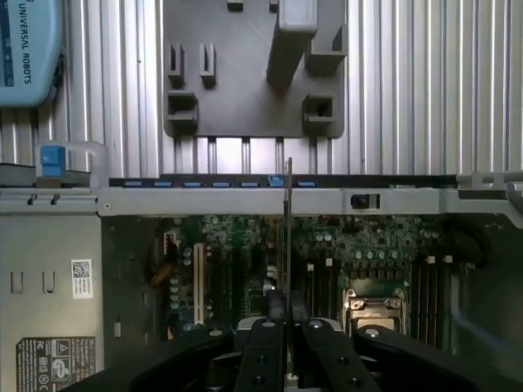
Q1. is the motherboard located at (344, 254) more distant from the lens than pixel (375, 360)
Answer yes or no.
A1. Yes

Q2. How far is pixel (326, 70) from where the picture was taken, in inches? No need to be exact.
A2. 15 inches

Q3. Camera-to-pixel (78, 135) range, in inches? No need to be exact.
A3. 15 inches

Q4. Going by depth from the camera, is pixel (242, 17) the nearer one relative to pixel (30, 327)? Answer yes or no.
A4. No

Q5. Is pixel (101, 209) less than 5 inches from the camera? Answer yes or no.
A5. No

Q6. Say the depth of pixel (196, 176). In inches, please. No need to be exact.
A6. 14 inches

